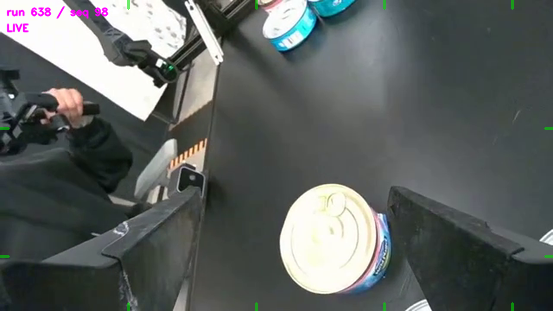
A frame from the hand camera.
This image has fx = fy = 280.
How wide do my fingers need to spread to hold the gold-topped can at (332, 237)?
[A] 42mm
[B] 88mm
[B] 88mm
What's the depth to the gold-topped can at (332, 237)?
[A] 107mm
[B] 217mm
[B] 217mm
